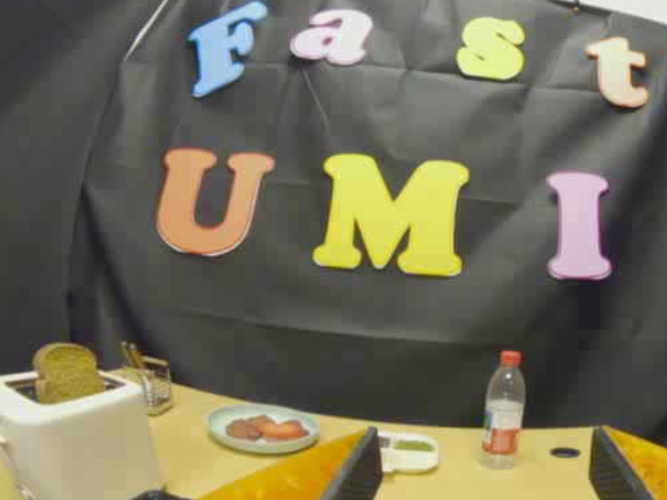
more distant: the surface at (260,163) or the surface at (644,262) = surface at (260,163)
depth difference (the surface at (279,61) farther than the surface at (600,325)) (cm) = 26.8
depth reading for the surface at (347,22) (cm) = 114.7
